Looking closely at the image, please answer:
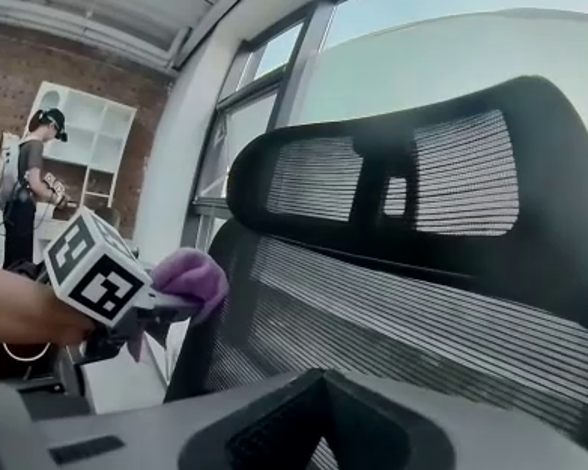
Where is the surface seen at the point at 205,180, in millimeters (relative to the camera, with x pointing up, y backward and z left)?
(432, -1759, 702)

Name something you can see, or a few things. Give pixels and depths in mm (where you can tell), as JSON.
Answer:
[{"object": "cloth", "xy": [193, 280], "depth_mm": 303}, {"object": "mesh", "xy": [441, 319]}, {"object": "person", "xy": [36, 180]}]

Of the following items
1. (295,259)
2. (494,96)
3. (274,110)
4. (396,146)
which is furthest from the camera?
(274,110)

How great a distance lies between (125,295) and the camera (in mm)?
199

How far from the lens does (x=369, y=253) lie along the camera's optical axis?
21.0 centimetres

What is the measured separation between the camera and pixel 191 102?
1.63 meters

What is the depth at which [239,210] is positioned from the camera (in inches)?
12.32

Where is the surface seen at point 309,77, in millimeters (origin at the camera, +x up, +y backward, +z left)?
(844, -1098, -61)

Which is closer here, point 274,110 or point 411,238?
point 411,238

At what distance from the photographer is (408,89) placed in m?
0.70

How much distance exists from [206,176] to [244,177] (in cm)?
162.9

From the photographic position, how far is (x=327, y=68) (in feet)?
3.38

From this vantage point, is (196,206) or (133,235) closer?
(196,206)

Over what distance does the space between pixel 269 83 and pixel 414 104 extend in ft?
3.00

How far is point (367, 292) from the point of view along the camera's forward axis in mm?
206

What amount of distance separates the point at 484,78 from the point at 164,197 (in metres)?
1.94

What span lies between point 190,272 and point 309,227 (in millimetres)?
179

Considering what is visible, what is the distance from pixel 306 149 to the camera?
292 millimetres
